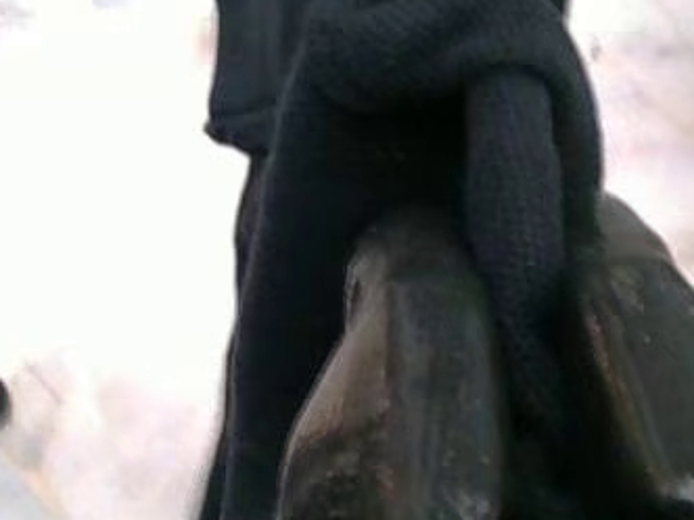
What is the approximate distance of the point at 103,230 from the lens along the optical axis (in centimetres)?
85.5

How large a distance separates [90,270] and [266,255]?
0.777 metres

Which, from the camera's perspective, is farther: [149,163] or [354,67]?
[149,163]

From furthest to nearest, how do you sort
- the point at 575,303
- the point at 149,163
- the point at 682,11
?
1. the point at 682,11
2. the point at 149,163
3. the point at 575,303

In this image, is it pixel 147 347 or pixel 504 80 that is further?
pixel 147 347

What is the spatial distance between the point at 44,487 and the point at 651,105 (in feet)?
2.792

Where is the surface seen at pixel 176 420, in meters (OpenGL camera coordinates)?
(-0.159, -0.150, -0.795)

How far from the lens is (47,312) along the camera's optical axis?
0.809 meters

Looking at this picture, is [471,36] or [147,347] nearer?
[471,36]

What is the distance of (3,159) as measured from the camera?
861 mm

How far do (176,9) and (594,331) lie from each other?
99.6 centimetres

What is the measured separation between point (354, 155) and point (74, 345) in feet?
2.514

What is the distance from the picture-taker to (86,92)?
0.916m

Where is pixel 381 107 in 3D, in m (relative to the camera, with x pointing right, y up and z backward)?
(0.003, 0.014, -0.079)

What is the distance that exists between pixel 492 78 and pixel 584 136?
0.035ft

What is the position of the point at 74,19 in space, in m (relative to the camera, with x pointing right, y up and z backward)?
(-0.303, 0.267, -0.950)

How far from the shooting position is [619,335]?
2.35 inches

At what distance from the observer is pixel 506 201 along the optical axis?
6.9 centimetres

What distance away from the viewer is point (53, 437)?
76.5 cm

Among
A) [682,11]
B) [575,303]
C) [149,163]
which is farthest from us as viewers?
[682,11]

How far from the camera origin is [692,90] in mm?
1131

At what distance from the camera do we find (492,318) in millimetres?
65
